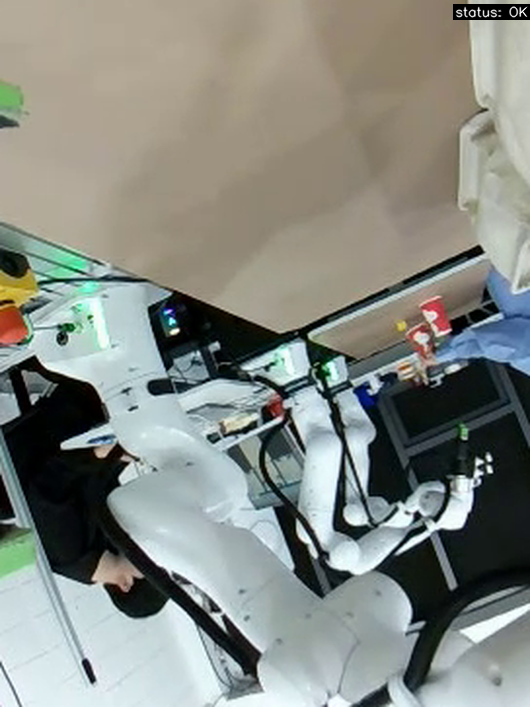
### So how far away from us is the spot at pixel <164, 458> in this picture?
approx. 101.1 centimetres

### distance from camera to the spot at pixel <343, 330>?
approx. 216.8 centimetres

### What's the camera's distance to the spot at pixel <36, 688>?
approx. 288.0 centimetres

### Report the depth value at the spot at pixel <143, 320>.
approx. 105.9 centimetres

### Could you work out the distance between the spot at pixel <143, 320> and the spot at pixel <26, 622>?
approx. 257.7 centimetres

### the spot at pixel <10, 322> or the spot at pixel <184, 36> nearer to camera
the spot at pixel <184, 36>

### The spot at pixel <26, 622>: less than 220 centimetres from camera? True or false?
false

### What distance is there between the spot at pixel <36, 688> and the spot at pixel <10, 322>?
approx. 273.9 centimetres

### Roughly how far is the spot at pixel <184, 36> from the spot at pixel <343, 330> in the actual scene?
approx. 187.4 centimetres

